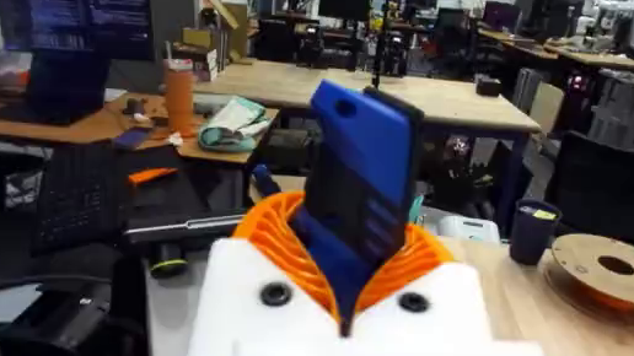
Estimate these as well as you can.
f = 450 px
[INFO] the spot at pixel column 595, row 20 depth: 466.8cm.
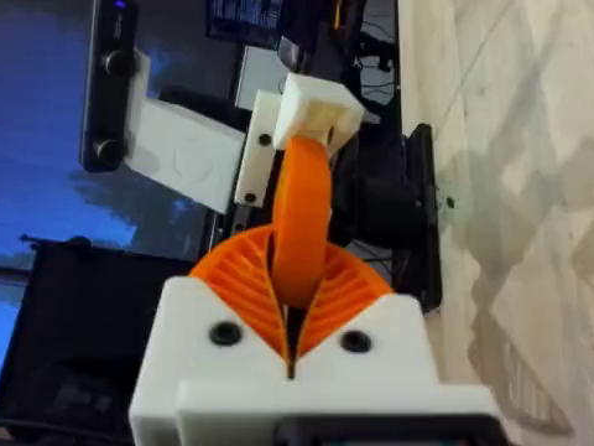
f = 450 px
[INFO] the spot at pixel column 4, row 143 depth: 222.9cm.
